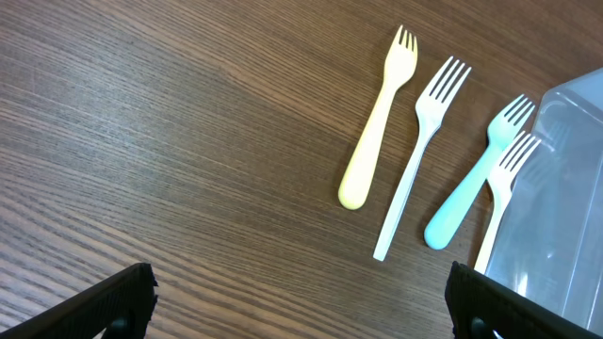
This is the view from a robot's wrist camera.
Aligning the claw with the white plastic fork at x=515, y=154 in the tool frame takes 7.5 inches right and 1.4 inches down.
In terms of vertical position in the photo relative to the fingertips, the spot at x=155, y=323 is further down.
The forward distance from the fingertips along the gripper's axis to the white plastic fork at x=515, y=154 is 7.0 inches.
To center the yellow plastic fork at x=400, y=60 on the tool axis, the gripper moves 3.1 inches right and 1.7 inches up.
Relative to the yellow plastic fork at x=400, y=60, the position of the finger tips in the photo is lower.
